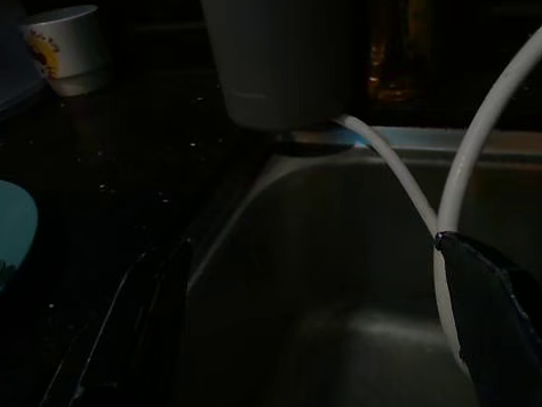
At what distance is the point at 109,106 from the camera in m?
0.475

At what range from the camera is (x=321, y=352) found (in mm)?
437

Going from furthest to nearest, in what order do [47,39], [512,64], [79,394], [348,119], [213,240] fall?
[47,39] > [348,119] > [213,240] > [512,64] > [79,394]

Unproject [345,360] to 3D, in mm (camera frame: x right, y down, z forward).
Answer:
(69, 145, 434)

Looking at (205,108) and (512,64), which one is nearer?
(512,64)

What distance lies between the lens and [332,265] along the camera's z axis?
16.76 inches

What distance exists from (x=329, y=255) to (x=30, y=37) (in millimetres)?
380

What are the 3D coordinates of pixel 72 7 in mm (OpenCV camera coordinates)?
(-232, -230, 534)

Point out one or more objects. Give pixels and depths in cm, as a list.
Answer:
- white hose (468,156): 23.3 cm

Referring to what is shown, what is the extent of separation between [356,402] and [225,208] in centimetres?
21.2

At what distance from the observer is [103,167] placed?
1.190ft

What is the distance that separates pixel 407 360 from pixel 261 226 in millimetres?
194

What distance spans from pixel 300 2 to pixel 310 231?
0.185m

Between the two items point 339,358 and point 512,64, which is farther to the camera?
point 339,358

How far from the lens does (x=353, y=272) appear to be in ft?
1.416

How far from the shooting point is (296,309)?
42.7 centimetres

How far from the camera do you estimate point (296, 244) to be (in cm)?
39.6

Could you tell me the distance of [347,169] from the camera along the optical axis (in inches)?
15.12
